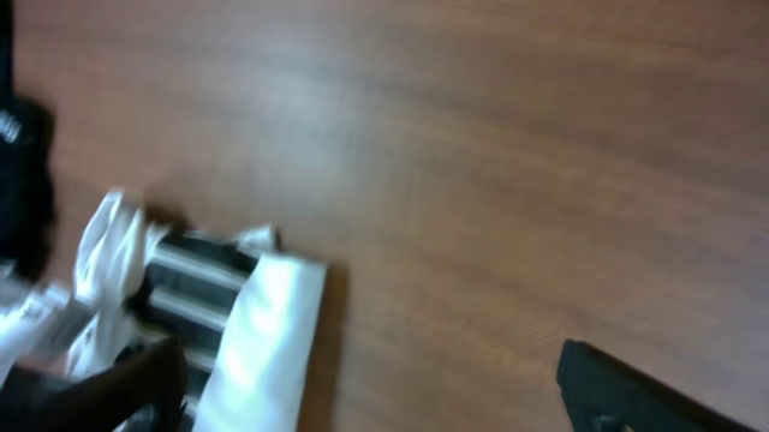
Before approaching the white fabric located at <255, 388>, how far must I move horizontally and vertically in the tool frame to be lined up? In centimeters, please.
left by 9.2 centimeters, down by 16.1 centimeters

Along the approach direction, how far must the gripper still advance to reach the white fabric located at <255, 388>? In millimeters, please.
132 millimeters

